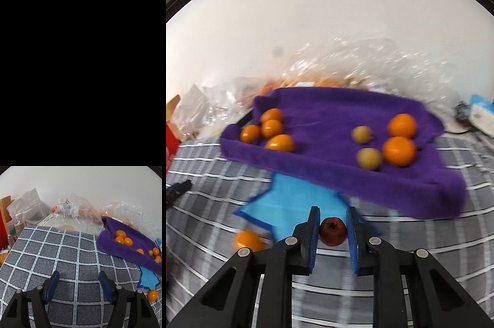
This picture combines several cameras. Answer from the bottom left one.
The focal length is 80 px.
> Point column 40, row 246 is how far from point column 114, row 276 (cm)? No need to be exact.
18
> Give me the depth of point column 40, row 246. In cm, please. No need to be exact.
16
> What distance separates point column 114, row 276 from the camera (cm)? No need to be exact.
15
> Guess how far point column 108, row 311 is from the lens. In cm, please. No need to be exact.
9
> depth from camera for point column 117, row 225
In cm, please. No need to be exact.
32
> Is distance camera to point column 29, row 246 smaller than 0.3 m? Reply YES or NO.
YES
